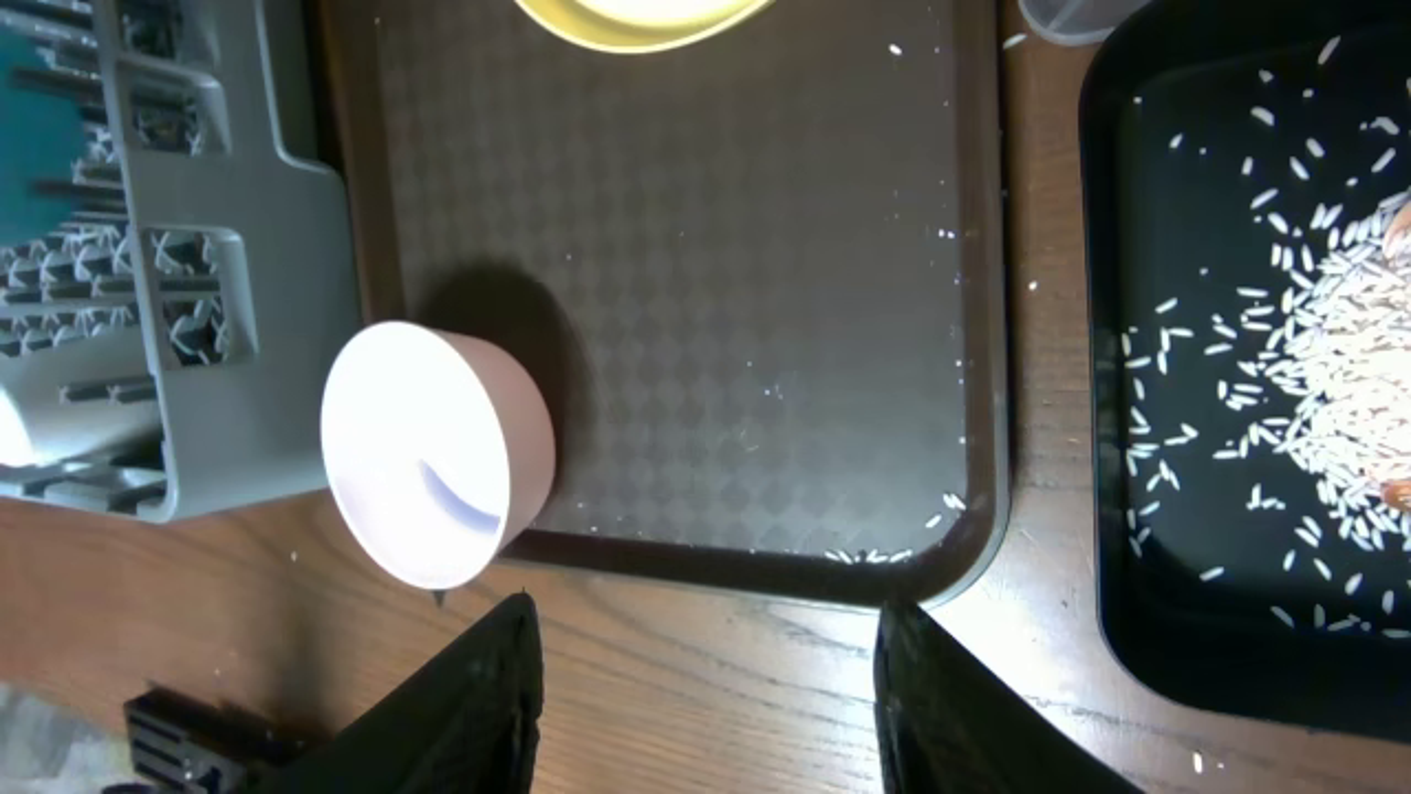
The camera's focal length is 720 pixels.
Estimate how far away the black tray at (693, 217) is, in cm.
29.5
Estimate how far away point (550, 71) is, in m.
0.304
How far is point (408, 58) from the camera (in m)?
0.340
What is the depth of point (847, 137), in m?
0.249
